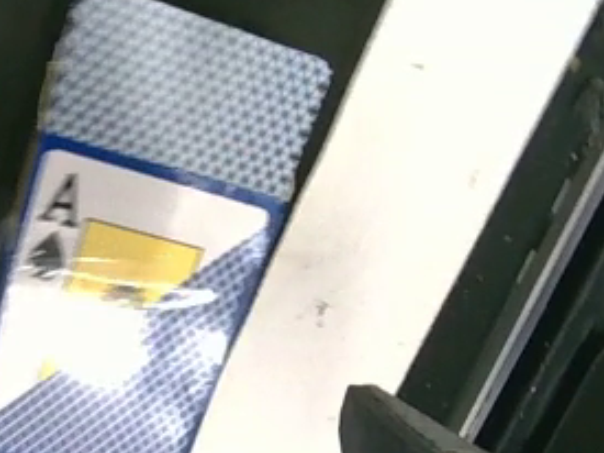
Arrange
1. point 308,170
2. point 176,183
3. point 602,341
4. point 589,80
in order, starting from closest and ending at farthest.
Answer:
point 176,183 → point 308,170 → point 589,80 → point 602,341

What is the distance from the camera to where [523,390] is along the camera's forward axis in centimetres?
29.7

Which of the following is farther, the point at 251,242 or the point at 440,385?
the point at 440,385

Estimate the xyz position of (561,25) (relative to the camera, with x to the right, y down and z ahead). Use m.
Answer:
(0.070, -0.055, 0.263)

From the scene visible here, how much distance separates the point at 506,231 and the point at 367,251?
4.5cm

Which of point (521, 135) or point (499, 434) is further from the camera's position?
point (499, 434)

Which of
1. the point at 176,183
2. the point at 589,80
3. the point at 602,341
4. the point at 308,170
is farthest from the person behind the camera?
the point at 602,341

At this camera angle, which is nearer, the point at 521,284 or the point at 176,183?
the point at 176,183

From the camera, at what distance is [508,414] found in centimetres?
29.8

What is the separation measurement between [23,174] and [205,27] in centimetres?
5.8

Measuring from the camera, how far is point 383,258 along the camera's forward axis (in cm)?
26.5

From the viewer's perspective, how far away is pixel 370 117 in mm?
251

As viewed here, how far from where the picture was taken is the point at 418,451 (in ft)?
0.375

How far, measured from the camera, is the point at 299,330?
0.861 feet

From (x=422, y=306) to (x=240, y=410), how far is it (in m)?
0.064

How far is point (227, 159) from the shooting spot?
22.0cm

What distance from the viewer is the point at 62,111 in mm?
202

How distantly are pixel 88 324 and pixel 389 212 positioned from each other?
9.5cm

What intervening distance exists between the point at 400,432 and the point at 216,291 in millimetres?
111

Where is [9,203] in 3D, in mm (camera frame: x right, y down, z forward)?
(-77, -7, 223)

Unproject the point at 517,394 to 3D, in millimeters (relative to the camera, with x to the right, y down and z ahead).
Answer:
(69, 56, 297)

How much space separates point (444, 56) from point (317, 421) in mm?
114

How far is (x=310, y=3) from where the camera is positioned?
0.237 meters
